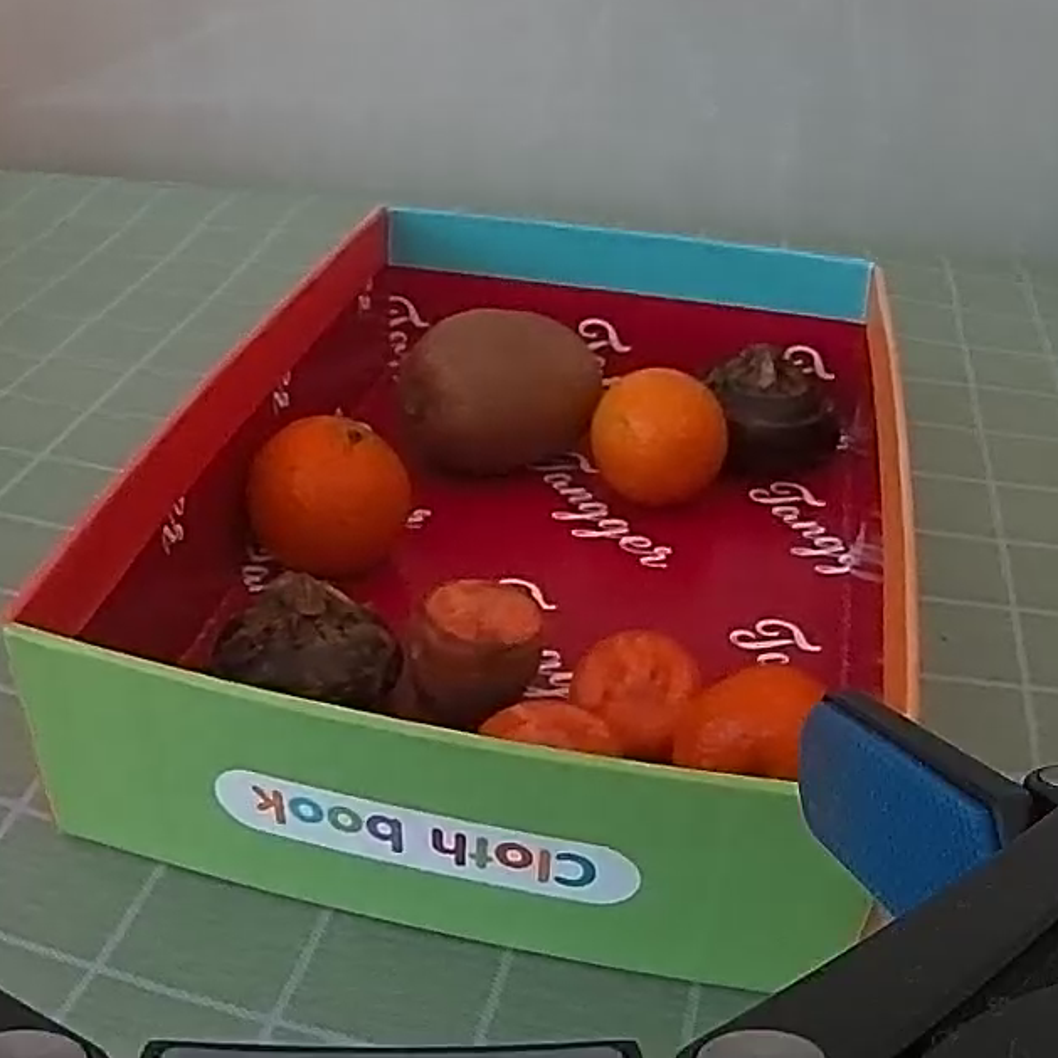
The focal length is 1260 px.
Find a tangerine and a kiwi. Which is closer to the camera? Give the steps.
Tangerine: pixel (323, 491), depth ≈ 31.0 cm
Kiwi: pixel (500, 392), depth ≈ 35.2 cm
Compare the depths: 31.0 < 35.2
Closer: tangerine
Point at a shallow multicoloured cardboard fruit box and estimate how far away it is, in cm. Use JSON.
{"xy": [623, 863], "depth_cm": 19.9}
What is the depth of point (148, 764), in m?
0.223
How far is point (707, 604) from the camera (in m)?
0.315
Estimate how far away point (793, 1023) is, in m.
0.063
